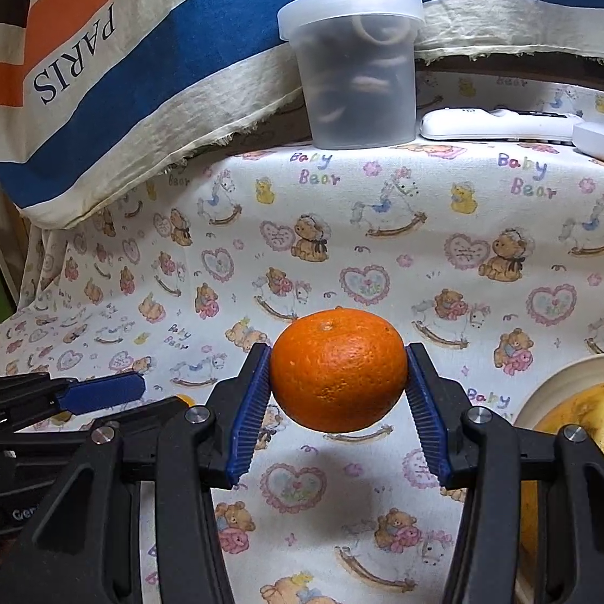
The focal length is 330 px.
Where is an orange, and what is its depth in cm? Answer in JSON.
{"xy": [339, 364], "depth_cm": 9.9}
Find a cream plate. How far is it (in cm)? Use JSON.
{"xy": [593, 369], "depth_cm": 16.5}
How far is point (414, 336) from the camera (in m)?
0.235
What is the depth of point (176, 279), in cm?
30.6
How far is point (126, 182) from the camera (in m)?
0.231
